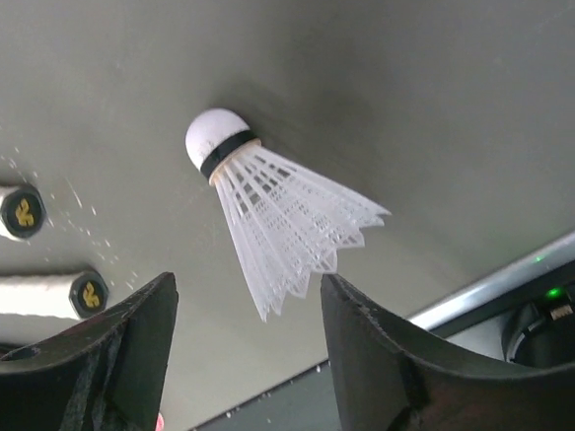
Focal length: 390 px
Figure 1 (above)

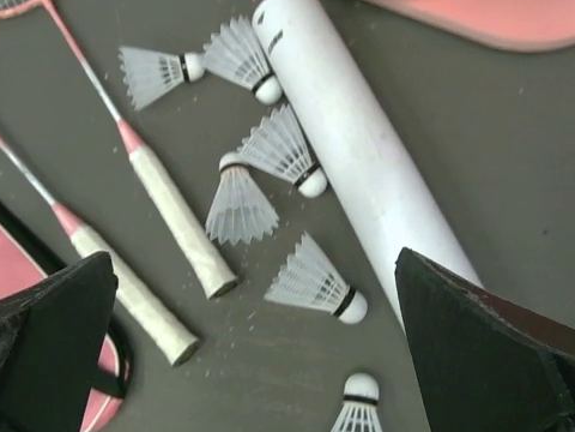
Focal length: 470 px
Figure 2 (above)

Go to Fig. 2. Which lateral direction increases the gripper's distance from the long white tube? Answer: left
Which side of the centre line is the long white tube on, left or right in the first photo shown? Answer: left
